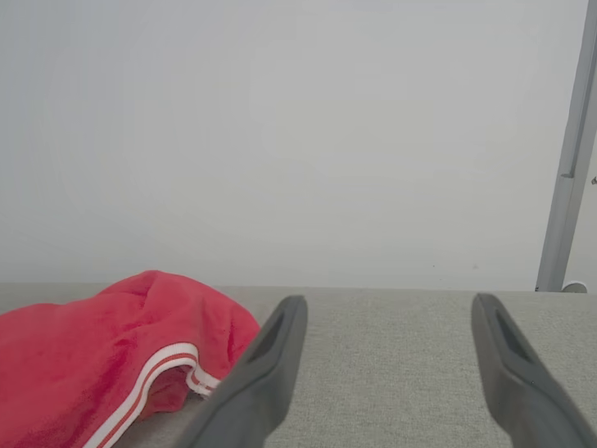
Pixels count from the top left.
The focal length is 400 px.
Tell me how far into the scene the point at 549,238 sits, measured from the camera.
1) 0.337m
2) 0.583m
2
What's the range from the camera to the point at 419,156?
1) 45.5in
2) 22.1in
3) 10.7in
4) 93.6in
2
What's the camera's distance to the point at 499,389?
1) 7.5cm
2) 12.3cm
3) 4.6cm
1
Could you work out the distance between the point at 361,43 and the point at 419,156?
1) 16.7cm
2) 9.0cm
1
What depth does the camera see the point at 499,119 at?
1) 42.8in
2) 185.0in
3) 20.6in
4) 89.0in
3
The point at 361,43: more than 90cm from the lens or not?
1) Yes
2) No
2
